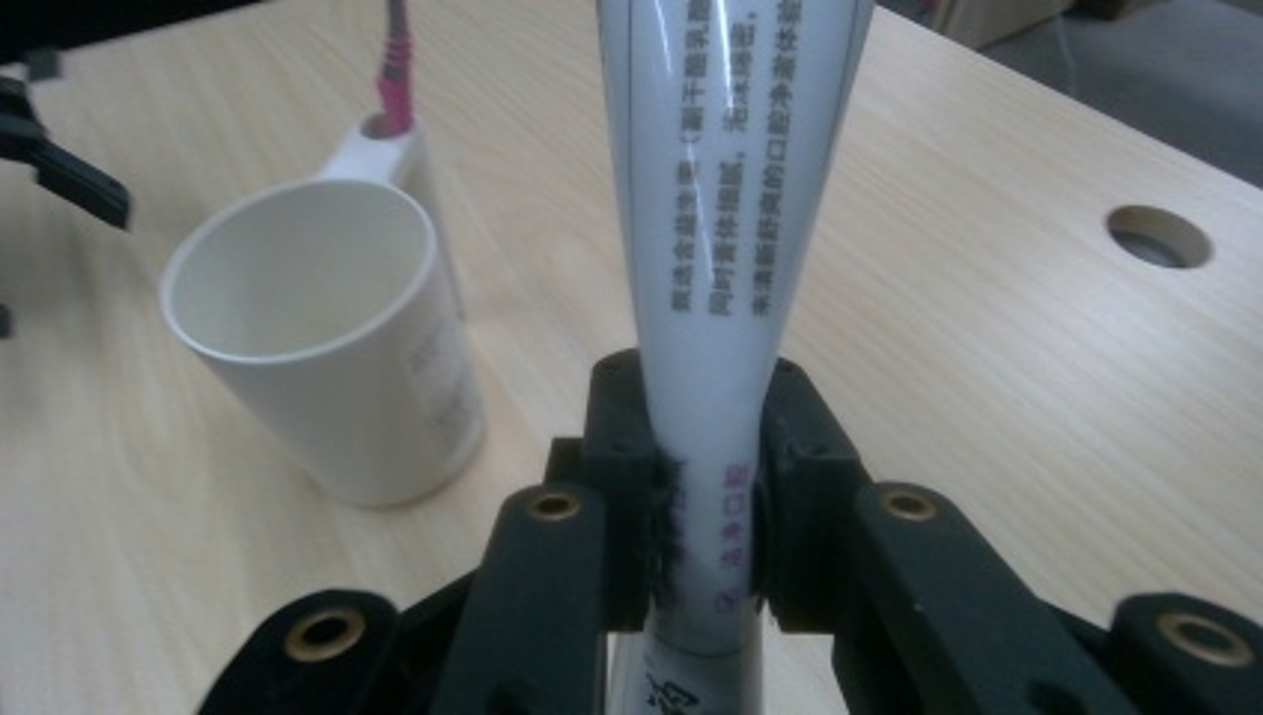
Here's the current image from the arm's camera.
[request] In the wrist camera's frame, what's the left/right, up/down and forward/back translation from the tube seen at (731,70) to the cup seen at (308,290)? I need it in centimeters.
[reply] 12.3 to the left; 0.4 down; 16.7 forward
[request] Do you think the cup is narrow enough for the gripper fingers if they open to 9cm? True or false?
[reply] True.
